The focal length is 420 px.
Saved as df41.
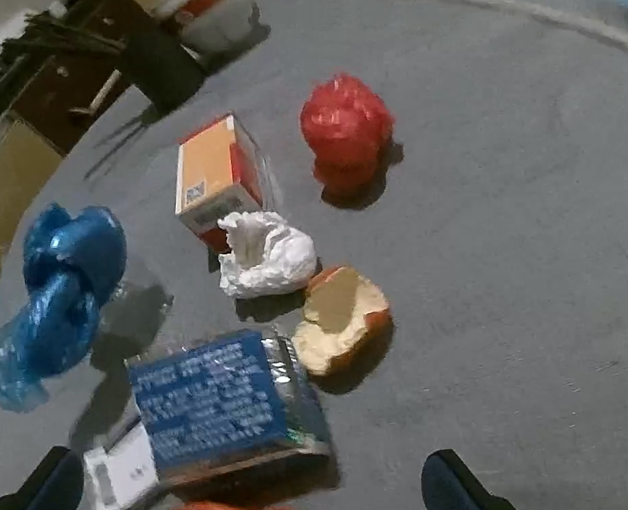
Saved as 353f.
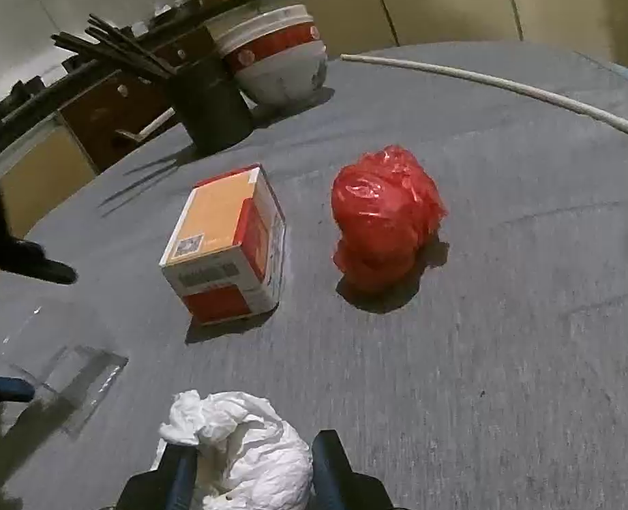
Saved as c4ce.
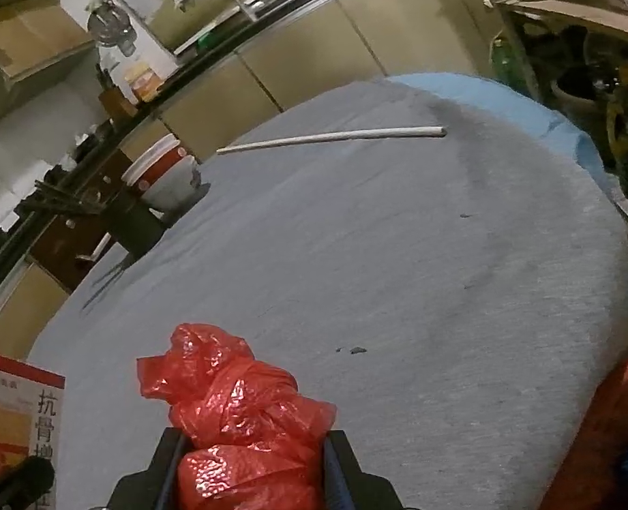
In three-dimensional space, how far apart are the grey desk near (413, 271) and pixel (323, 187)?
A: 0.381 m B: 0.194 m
B
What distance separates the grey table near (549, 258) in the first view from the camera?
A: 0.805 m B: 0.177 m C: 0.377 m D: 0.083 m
B
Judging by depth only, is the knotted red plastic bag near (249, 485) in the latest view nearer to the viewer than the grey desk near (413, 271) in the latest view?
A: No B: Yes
B
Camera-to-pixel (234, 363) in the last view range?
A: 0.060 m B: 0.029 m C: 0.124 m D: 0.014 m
C
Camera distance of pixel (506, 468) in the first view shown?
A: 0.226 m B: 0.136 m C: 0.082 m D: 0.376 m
B
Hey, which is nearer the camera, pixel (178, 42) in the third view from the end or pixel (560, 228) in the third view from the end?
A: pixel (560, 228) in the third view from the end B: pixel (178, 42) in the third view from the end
A
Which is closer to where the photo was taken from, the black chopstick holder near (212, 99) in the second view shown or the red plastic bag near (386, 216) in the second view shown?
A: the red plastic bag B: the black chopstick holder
A
